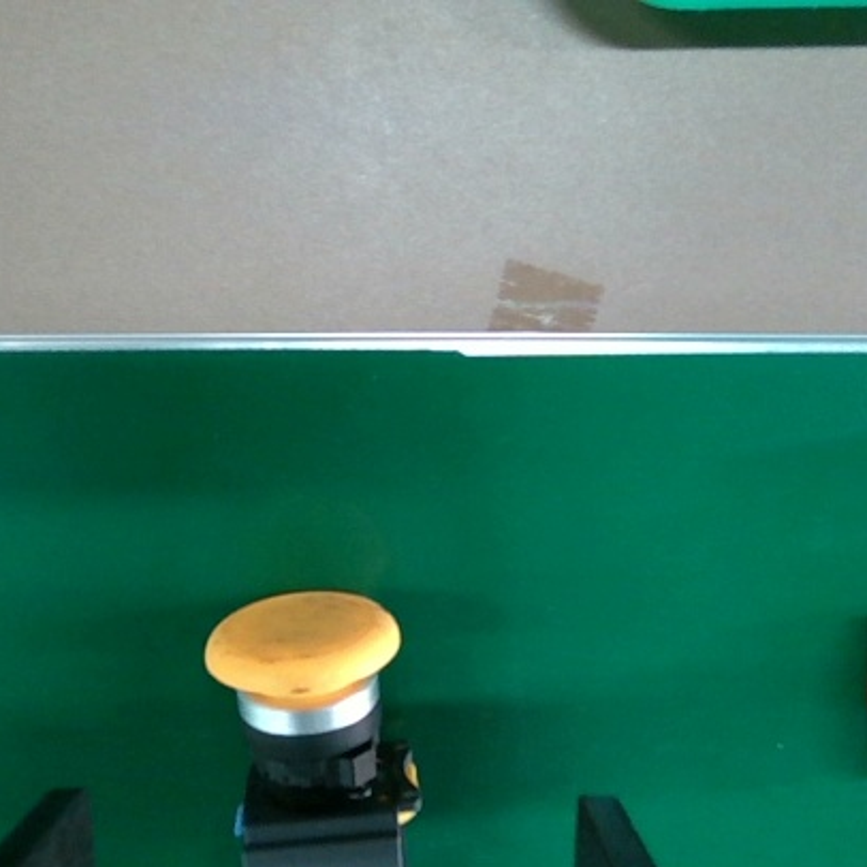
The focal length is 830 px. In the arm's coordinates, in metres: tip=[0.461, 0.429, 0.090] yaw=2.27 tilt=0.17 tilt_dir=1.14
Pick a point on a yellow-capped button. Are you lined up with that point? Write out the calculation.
Yellow-capped button: pixel (306, 737)
Spot straight below the gripper: (341, 816)
Error right in the picture ~ -0.007 m
Error up in the picture ~ 0.021 m
Picture right, in the arm's axes = (cos(yaw), sin(yaw)) = (cos(2.27), sin(2.27)) = (-0.644, 0.765)
Picture up, in the arm's axes = (-sin(yaw), cos(yaw)) = (-0.765, -0.644)
Move = error right * picture right + error up * picture up = -0.007 * (-0.644, 0.765) + 0.021 * (-0.765, -0.644) = (-0.012, -0.019) m
Goal = tip + move = (0.461, 0.429) + (-0.012, -0.019) = (0.449, 0.410) m
Length of the move = sqrt((-0.012)**2 + (-0.019)**2) = 0.022 m
Lined up (within 0.02 m)? 0.022 >= 0.02, so no
